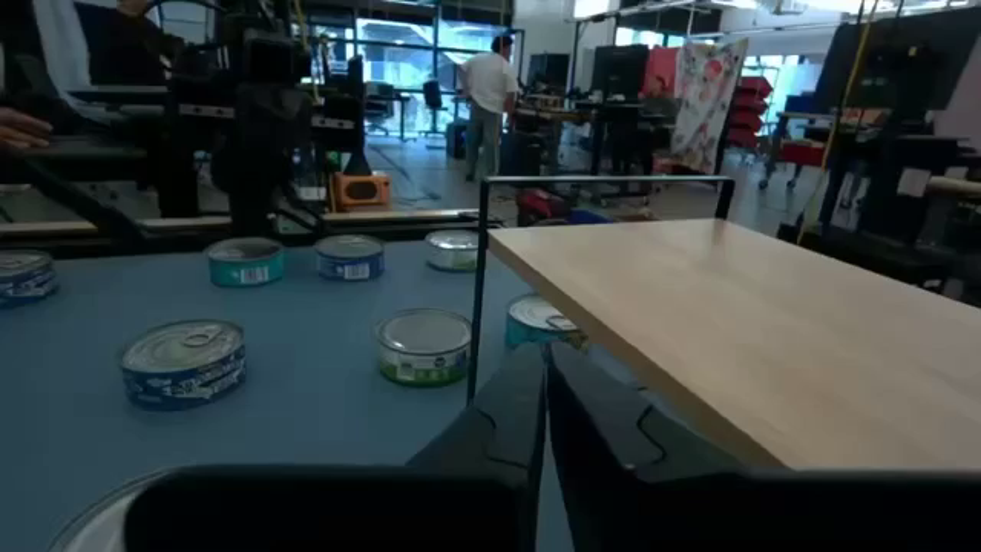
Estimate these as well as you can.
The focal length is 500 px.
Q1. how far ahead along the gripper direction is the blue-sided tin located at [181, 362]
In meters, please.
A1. 0.218

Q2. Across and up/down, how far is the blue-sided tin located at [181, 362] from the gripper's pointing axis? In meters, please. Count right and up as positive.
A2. (-0.237, -0.126)

